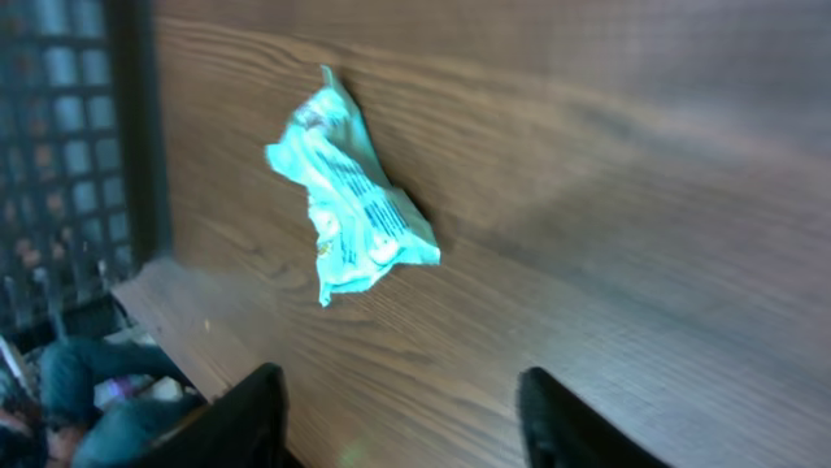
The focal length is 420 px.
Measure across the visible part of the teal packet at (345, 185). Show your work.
True span ≈ 10.5 cm
Edges: (312, 96), (380, 277)
Span in the image = √((380 − 312)² + (277 − 96)²) = 193 px
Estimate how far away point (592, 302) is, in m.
0.183
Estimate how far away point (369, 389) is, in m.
0.300
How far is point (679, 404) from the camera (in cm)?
17.0
